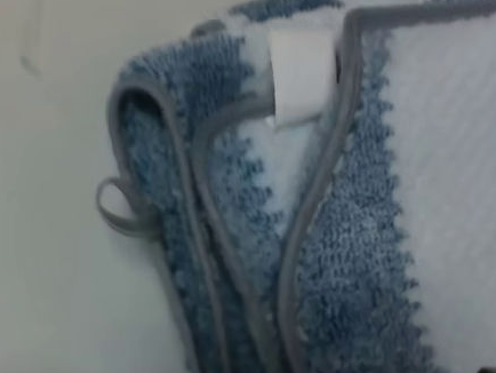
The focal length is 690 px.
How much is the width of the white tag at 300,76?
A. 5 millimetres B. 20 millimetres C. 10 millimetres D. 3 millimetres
B
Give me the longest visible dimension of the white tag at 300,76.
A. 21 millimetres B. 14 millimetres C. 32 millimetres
C
